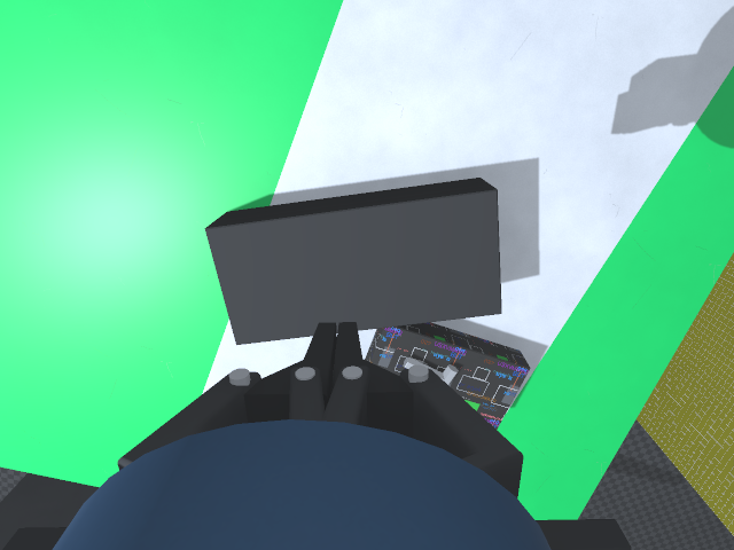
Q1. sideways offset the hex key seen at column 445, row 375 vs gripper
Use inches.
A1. It's 2.6 inches right.

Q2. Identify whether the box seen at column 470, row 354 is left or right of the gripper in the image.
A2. Right.

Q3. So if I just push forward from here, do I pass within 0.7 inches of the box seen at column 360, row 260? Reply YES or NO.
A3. NO

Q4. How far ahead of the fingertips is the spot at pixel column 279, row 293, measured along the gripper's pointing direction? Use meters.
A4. 0.155 meters.

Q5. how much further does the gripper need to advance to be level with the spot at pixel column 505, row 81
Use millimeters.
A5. Approx. 206 millimeters.

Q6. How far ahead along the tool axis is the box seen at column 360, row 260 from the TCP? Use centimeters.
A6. 15.5 centimeters ahead.

